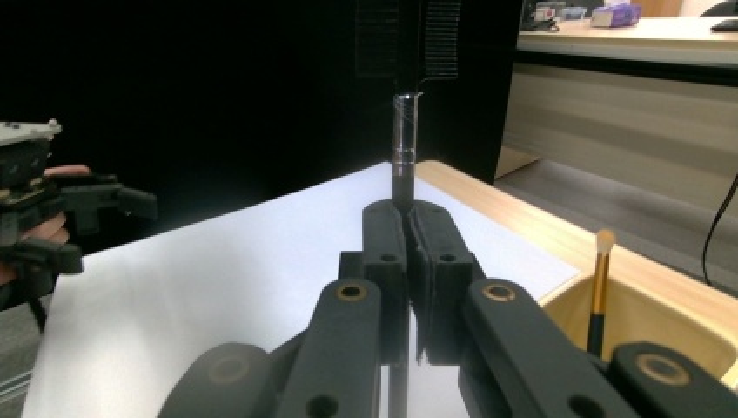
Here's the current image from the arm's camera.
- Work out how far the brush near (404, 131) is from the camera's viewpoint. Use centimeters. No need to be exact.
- 8 centimeters.
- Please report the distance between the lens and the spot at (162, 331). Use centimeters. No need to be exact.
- Its depth is about 37 centimeters.
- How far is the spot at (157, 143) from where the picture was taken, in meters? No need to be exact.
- I'd estimate 0.90 meters.
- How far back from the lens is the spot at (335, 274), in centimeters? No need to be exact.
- I'd estimate 42 centimeters.
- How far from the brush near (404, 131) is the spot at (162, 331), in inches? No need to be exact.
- 15 inches
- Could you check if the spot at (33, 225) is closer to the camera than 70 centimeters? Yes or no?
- yes
